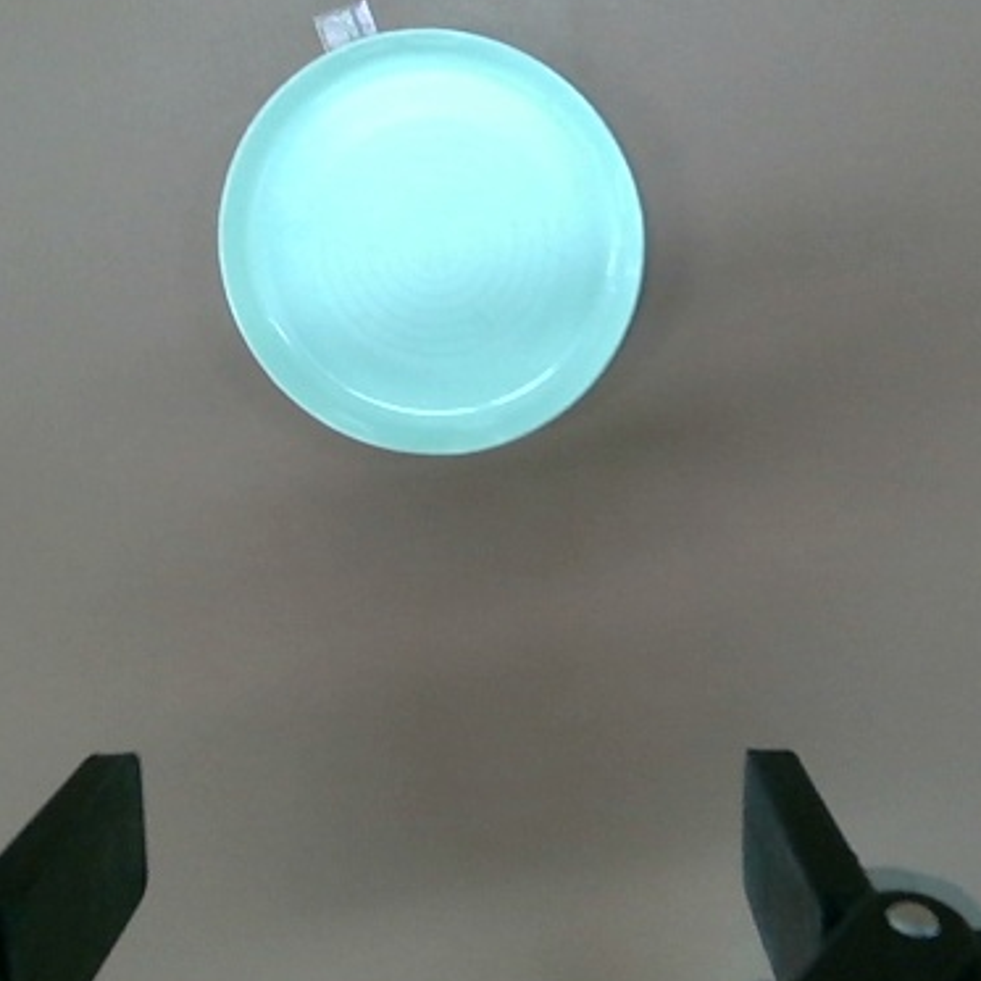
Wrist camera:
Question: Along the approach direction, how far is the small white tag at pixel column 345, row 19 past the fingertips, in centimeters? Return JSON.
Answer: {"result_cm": 28.7}

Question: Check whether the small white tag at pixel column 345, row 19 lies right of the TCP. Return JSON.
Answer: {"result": false}

